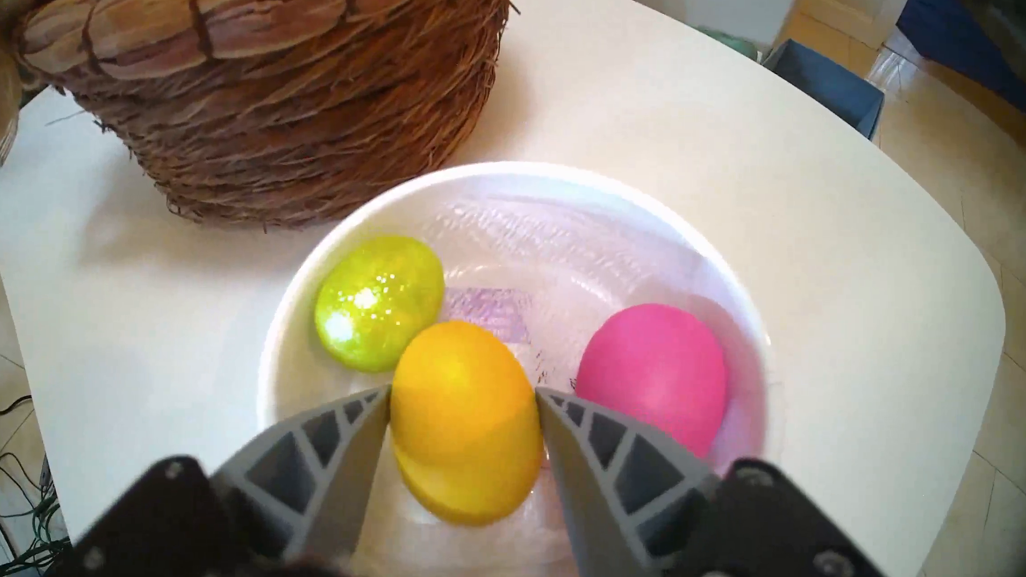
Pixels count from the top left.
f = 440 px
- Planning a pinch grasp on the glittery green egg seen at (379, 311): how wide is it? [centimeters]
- I'd put it at 4.3 cm.
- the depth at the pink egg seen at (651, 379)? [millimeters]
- It's roughly 109 mm from the lens.
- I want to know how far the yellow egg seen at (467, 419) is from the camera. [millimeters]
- The yellow egg seen at (467, 419) sits about 105 mm away.
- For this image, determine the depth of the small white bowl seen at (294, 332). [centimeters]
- I'd say 12.2 cm.
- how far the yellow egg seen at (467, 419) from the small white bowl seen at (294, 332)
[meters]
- It's about 0.055 m.
